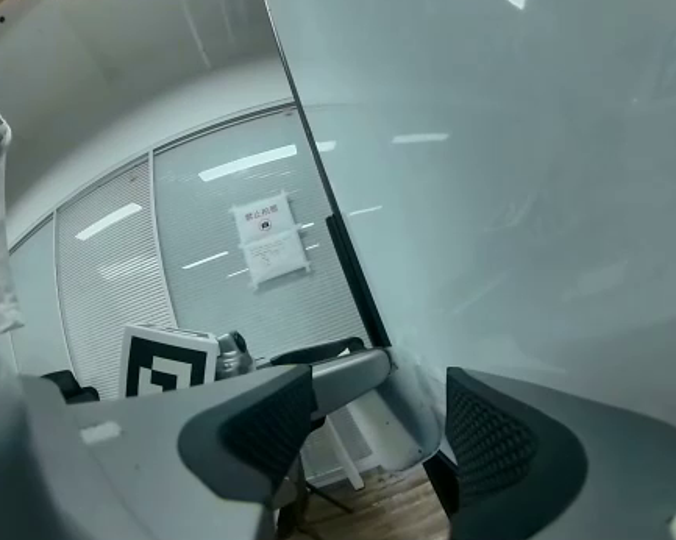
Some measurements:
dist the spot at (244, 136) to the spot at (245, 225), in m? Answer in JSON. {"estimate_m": 0.599}
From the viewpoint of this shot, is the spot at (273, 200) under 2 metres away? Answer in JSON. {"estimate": true}
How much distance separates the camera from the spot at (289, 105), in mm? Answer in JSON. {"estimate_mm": 1383}
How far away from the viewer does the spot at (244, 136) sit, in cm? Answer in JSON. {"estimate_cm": 135.7}
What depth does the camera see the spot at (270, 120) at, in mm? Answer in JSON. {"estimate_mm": 1377}
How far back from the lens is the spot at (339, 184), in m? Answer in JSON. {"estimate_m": 0.242}
